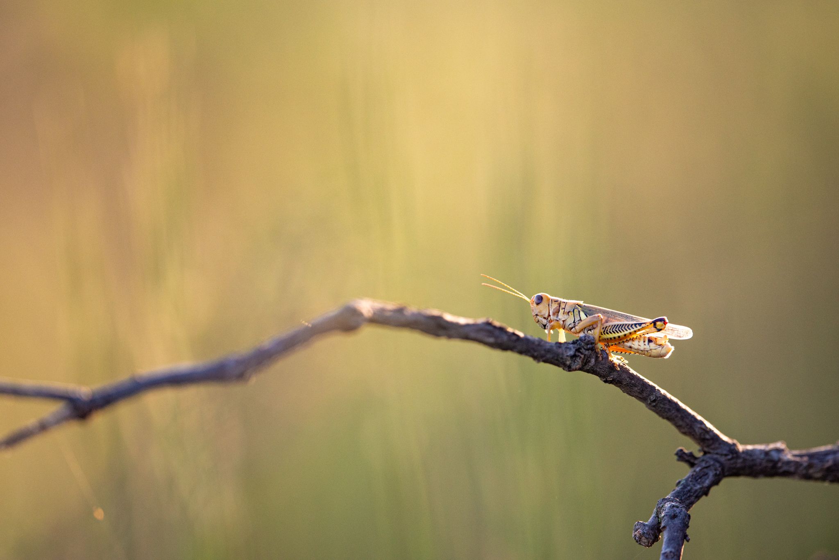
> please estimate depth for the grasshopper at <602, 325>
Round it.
About 13cm from the camera.
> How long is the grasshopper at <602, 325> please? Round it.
I'd guess 5cm.
